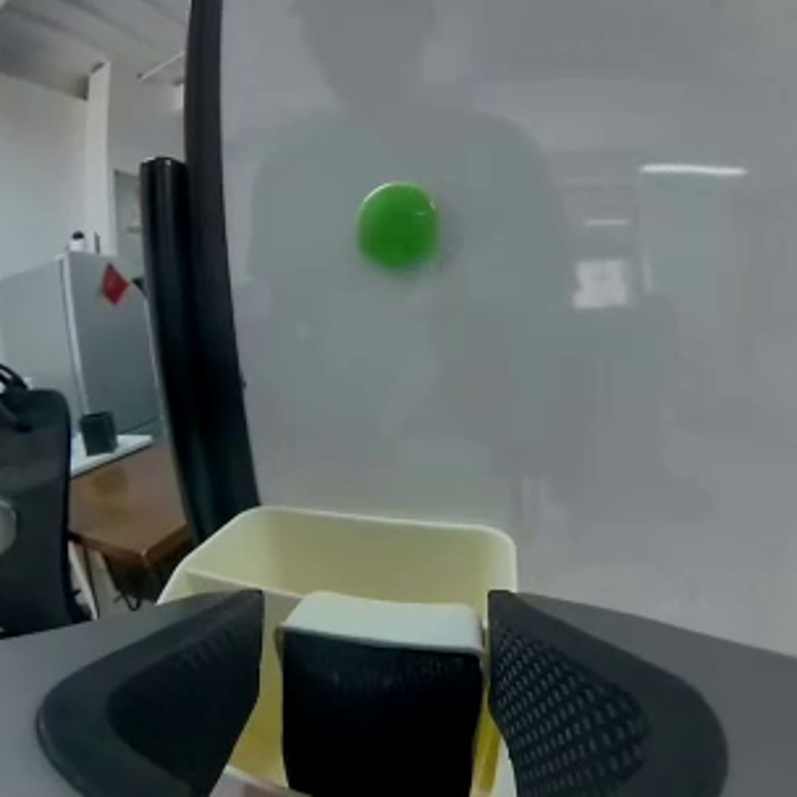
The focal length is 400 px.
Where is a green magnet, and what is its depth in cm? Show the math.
Location: (399, 221)
Edges: (398, 182), (398, 271)
Apparent span = 271 - 182 = 89 px
Physical span: about 3.5 cm
Distance = focal length * physical span / apparent span = 400 * 3.5 / 89 = 15.7 cm
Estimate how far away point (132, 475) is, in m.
1.021
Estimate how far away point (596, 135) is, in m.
0.123
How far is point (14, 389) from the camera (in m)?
0.722
